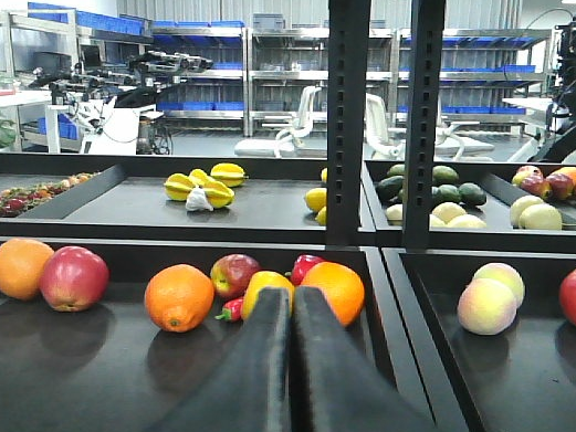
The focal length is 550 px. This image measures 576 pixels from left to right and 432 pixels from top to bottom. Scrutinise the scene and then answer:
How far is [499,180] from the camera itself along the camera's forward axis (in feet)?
4.99

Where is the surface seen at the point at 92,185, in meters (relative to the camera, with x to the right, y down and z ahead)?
(-0.524, -0.084, 1.479)

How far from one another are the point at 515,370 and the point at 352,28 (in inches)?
20.67

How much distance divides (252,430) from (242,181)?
1.53 metres

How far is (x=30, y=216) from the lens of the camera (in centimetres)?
117.5

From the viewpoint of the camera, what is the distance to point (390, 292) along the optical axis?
73.0 cm

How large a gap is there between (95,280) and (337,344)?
2.540 ft

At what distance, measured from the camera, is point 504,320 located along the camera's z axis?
72.7 cm

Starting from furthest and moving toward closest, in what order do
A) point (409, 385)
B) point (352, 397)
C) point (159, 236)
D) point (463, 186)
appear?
1. point (463, 186)
2. point (159, 236)
3. point (409, 385)
4. point (352, 397)

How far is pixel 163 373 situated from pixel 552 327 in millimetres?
528

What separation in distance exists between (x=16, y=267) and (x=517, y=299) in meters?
0.73

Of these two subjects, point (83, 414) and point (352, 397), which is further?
point (83, 414)

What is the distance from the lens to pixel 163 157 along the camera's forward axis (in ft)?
5.44

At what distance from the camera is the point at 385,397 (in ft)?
0.26

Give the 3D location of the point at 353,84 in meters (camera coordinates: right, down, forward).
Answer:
(0.102, -0.205, 0.845)

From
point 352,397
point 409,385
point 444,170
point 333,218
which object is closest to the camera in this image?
point 352,397

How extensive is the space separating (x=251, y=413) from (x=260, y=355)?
0.055 feet

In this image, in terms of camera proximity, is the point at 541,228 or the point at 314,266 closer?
the point at 314,266

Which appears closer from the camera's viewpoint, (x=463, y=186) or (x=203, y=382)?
(x=203, y=382)

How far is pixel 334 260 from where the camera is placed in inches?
35.22

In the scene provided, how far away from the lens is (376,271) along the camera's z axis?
802mm

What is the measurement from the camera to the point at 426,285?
0.88 m

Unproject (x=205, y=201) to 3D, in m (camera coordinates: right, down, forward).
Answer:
(-0.200, -0.035, 1.326)
